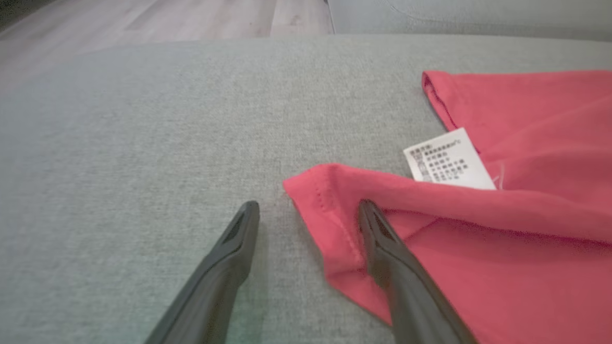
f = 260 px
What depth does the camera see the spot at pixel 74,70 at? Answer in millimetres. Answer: I'd say 222 mm.
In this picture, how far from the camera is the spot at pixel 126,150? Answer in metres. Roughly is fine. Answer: Maybe 0.14 m.
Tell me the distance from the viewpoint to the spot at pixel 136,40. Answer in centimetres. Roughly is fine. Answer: About 114 cm from the camera.
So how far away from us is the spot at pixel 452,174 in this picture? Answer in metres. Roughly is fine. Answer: Close to 0.10 m.
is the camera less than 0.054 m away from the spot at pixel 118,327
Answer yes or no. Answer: no
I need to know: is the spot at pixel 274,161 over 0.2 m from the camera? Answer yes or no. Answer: no
